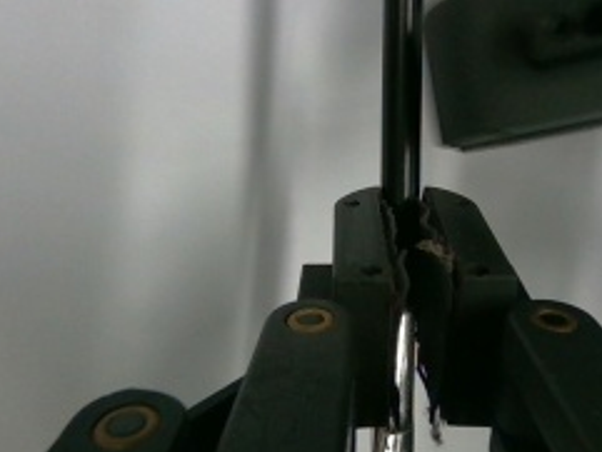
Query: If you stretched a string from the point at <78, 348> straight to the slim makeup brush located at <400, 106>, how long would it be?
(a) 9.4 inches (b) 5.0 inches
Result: (b) 5.0 inches
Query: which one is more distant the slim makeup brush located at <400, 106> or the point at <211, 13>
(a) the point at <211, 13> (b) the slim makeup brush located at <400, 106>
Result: (a) the point at <211, 13>
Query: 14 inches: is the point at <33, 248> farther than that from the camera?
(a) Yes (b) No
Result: (b) No
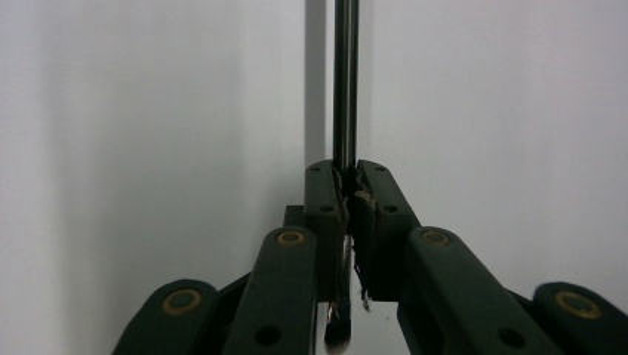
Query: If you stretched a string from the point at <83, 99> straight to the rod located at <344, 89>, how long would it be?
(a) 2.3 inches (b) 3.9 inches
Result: (b) 3.9 inches
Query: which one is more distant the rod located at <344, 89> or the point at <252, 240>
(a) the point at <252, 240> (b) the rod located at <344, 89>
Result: (a) the point at <252, 240>
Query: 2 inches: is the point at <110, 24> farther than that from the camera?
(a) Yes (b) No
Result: (a) Yes
